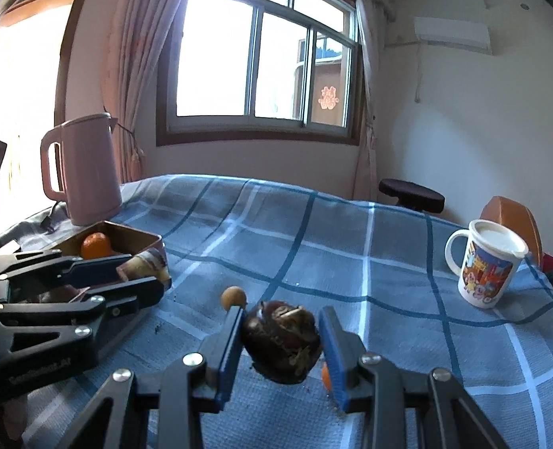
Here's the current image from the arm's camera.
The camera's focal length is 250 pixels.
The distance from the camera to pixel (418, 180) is two hundred fifteen centimetres.
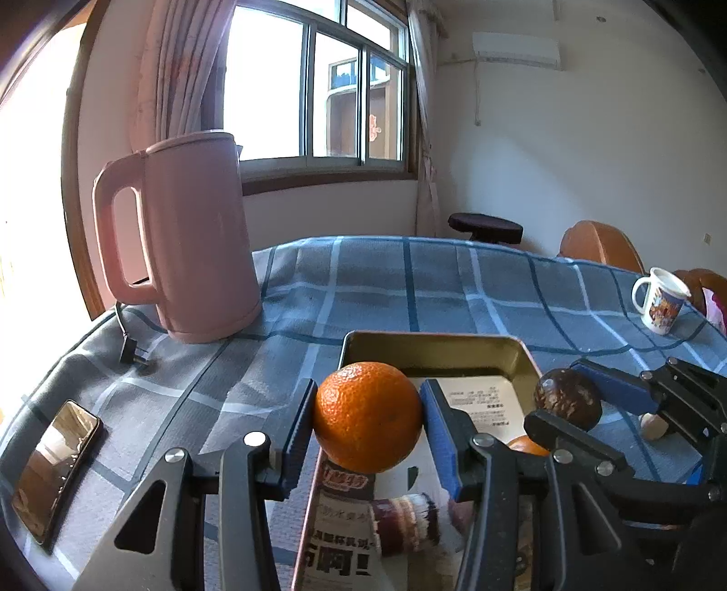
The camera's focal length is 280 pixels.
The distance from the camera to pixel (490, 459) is seven centimetres.
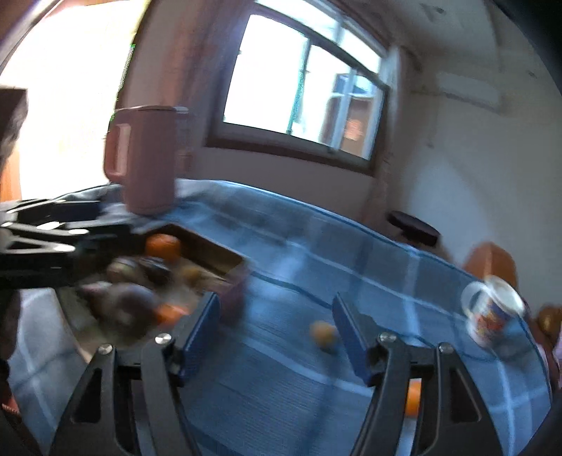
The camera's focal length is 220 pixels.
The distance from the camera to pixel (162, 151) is thirty-six centimetres.
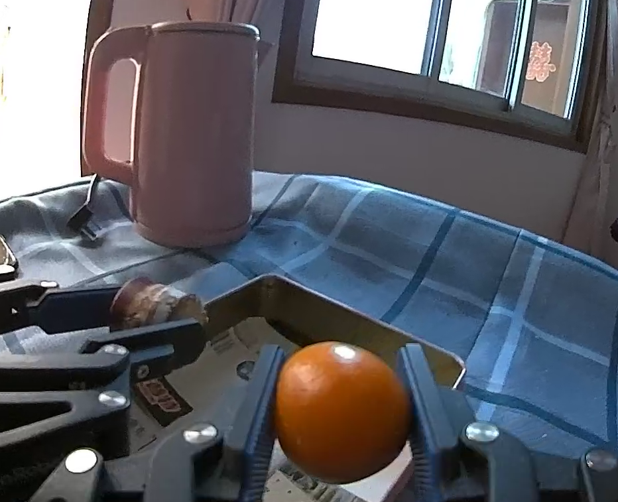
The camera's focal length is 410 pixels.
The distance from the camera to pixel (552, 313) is thirty-two centimetres.
